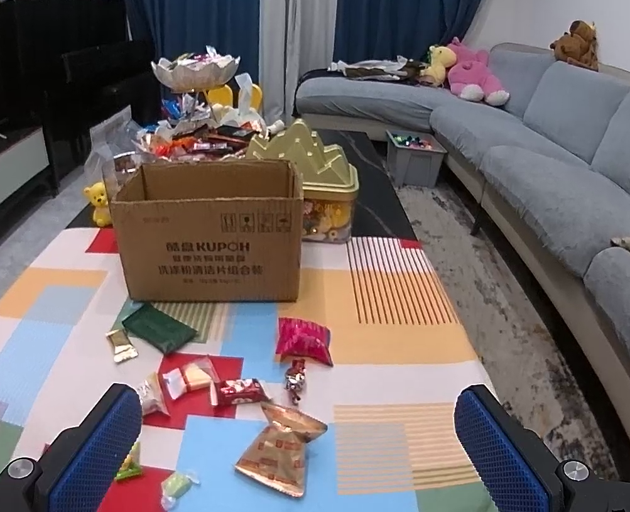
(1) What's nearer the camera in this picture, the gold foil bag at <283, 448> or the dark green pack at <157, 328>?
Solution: The gold foil bag.
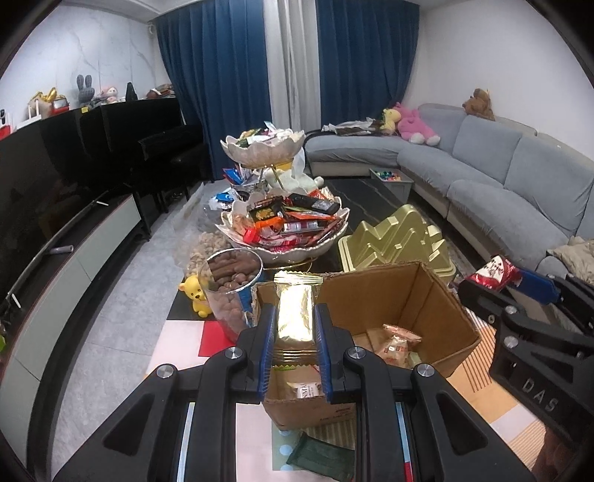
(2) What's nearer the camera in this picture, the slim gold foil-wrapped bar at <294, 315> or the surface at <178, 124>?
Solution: The slim gold foil-wrapped bar at <294, 315>.
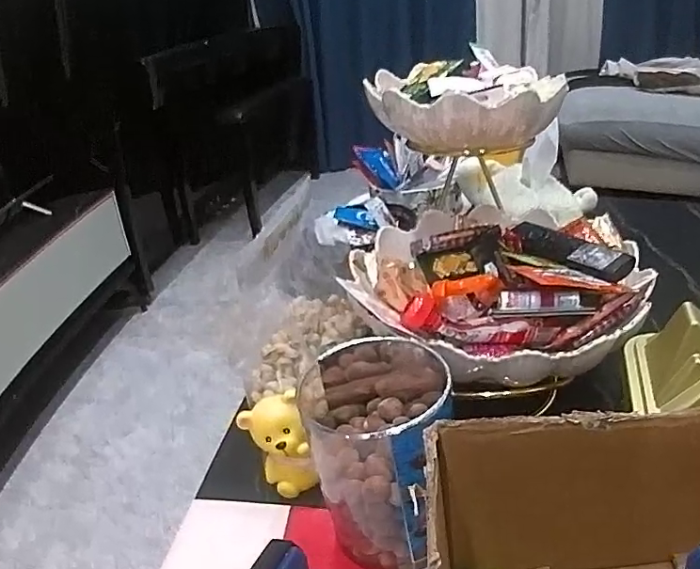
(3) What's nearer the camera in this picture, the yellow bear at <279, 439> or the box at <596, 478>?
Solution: The box.
